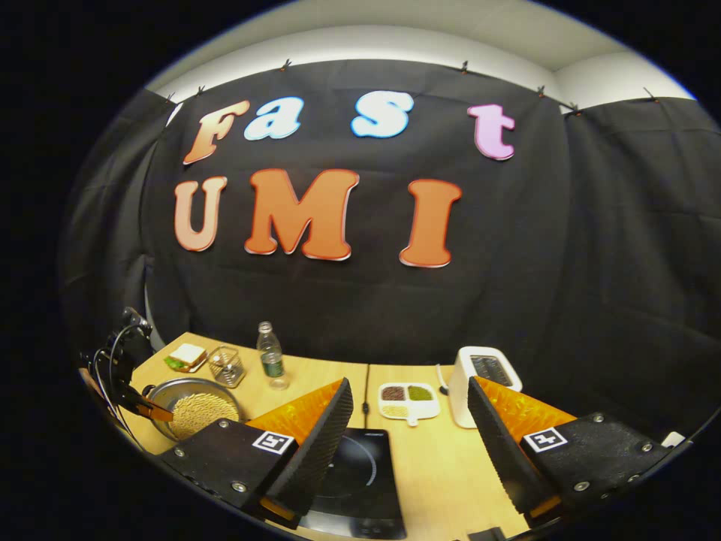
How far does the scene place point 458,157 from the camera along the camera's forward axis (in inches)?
21.50

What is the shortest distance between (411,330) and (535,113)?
0.965 m

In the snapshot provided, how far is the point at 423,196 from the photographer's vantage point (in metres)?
0.580

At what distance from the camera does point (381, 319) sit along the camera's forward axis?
70.0 centimetres

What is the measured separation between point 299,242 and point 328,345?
39.2 centimetres

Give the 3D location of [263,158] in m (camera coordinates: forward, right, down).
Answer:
(0.570, -0.291, -0.350)

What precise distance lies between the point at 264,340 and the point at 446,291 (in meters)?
0.511

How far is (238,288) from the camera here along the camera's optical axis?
0.705 metres

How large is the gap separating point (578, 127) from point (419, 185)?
75.8 cm

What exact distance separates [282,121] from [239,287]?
1.908 feet

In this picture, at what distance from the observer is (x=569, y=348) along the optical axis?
536 millimetres

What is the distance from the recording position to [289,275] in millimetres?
670

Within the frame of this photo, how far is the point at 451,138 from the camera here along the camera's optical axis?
0.533m

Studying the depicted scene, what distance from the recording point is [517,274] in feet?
2.019

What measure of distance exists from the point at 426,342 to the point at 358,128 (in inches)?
29.83

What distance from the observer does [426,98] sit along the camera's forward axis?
511 millimetres

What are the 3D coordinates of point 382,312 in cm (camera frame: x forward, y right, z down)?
(68.9, 6.3, 13.9)

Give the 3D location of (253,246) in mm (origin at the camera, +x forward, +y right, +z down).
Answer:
(651, -317, -80)
